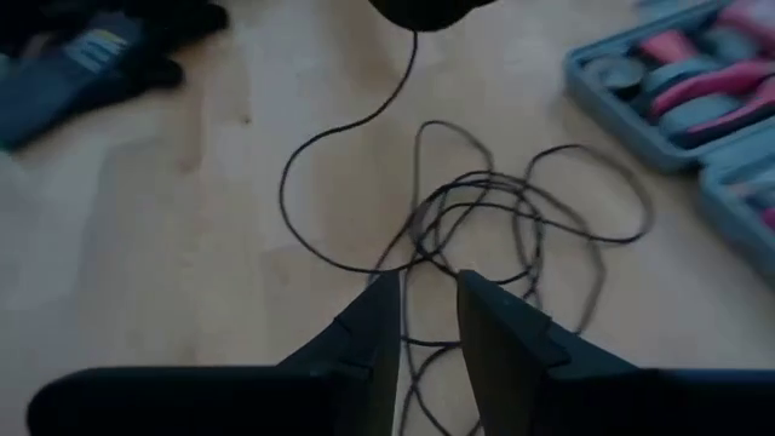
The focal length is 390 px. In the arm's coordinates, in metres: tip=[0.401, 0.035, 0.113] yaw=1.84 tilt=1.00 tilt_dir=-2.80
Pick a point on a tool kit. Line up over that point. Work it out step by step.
Tool kit: pixel (671, 82)
Spot straight below the gripper: (434, 387)
Gap right in the image ≈ 0.179 m
Gap up in the image ≈ 0.189 m
Image right, in the arm's axes = (cos(yaw), sin(yaw)) = (cos(1.84), sin(1.84)) = (-0.266, 0.964)
Image up, in the arm's axes = (-sin(yaw), cos(yaw)) = (-0.964, -0.266)
Move = gap right × image right + gap up × image up = 0.179 × (-0.266, 0.964) + 0.189 × (-0.964, -0.266) = (-0.230, 0.122) m
Goal = tip + move = (0.401, 0.035) + (-0.230, 0.122) = (0.171, 0.157) m
Distance to move = √((-0.230)² + 0.122²) = 0.260 m
Lined up before the move (within 0.02 m)? 0.260 ≥ 0.02, so no
